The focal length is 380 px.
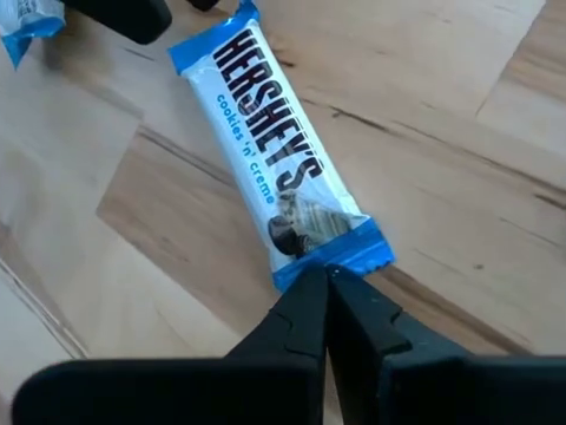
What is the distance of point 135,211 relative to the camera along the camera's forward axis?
0.419ft

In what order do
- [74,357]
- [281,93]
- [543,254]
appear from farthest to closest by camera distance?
[74,357] > [281,93] > [543,254]

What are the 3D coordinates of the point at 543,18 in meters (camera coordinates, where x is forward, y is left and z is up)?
(0.091, -0.064, 0.048)

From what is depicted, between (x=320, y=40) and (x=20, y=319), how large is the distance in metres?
0.142

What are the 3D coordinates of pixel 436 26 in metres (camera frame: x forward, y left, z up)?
(0.100, -0.041, 0.049)

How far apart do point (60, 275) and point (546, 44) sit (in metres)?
0.162

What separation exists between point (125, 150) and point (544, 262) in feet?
0.417

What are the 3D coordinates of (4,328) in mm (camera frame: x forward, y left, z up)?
(143, 103, -43)

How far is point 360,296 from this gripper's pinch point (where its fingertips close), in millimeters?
28

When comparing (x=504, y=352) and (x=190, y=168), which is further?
(x=190, y=168)

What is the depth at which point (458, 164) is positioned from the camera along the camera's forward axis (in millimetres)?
95

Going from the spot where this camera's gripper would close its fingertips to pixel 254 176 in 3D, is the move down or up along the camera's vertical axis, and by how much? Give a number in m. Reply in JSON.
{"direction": "up", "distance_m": 0.029}

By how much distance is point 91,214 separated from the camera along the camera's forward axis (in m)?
0.134

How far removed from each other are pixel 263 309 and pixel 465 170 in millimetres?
66

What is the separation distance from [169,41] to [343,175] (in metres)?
0.076

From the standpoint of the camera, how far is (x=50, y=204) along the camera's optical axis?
14.0 cm

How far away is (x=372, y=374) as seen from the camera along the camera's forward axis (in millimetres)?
64

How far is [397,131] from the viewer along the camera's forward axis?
10.1cm

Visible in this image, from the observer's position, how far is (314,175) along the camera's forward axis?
0.338ft

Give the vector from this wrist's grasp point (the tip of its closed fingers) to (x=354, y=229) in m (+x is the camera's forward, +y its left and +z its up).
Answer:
(-0.010, -0.005, 0.014)

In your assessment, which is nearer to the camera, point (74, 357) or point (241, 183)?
point (241, 183)

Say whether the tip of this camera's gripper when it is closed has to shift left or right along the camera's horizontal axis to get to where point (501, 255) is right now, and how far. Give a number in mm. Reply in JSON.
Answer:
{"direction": "right", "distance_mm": 39}

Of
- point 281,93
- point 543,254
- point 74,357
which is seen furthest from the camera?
point 74,357

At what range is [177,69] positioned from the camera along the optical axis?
116 mm

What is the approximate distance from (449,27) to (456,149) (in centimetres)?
3.3

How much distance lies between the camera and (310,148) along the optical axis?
10.4 centimetres

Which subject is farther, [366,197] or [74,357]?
[74,357]
